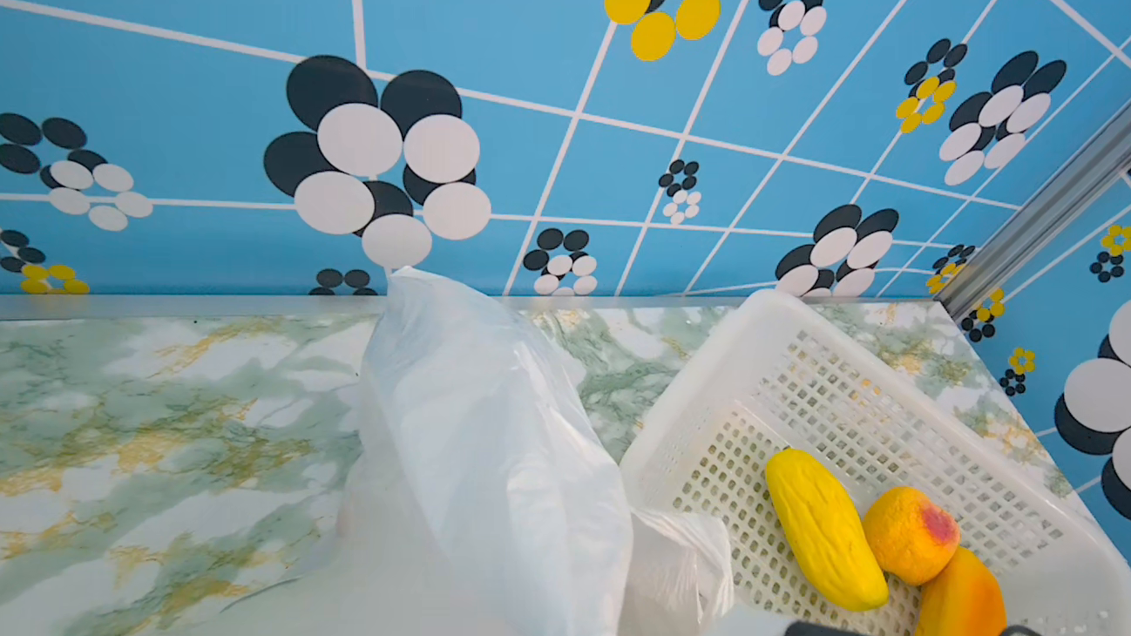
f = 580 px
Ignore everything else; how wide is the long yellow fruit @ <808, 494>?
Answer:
5.5 cm
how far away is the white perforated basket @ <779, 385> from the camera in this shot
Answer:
52.0 cm
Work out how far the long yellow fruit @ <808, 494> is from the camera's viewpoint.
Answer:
45.1 cm
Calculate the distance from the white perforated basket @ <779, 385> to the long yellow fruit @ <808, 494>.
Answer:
10.2 cm
